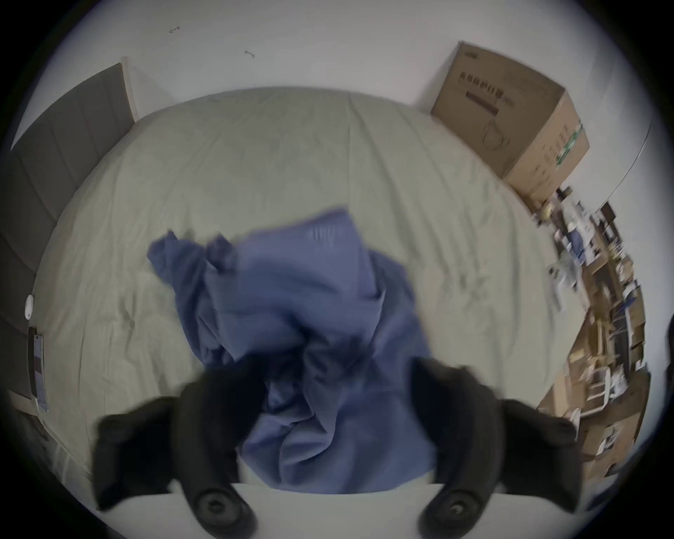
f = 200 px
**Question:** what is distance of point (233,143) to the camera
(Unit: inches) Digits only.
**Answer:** 11.6

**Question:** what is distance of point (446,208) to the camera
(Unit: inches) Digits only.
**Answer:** 12.4

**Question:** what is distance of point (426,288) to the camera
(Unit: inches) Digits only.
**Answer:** 9.0

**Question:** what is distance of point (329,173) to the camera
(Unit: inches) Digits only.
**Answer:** 11.3

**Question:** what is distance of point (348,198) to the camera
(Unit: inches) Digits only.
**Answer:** 10.6

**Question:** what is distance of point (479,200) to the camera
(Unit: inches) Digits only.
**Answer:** 14.7

